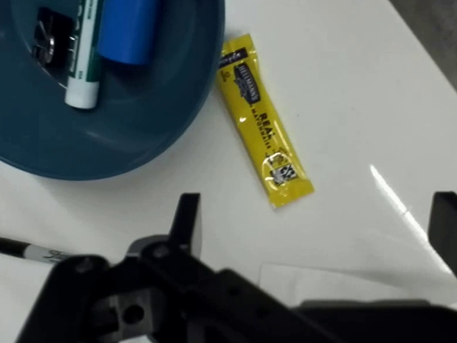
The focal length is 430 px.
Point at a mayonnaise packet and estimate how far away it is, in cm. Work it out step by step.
Location: (264, 120)
Endpoints: (237, 130), (277, 113)
Apparent size = √((277 - 237)² + (130 - 113)²) = 43 px
Actual size ≈ 2.7 cm
Depth = focal length · actual size / apparent size = 430 · 2.7 / 43 = 27.0 cm
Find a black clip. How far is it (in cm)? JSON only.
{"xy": [51, 38], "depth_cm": 25.9}
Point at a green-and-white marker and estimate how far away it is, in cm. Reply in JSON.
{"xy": [90, 27], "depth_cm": 24.8}
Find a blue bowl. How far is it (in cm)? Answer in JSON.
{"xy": [7, 144], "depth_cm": 23.9}
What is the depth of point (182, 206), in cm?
14.2
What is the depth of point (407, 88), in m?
0.247
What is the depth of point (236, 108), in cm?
26.2
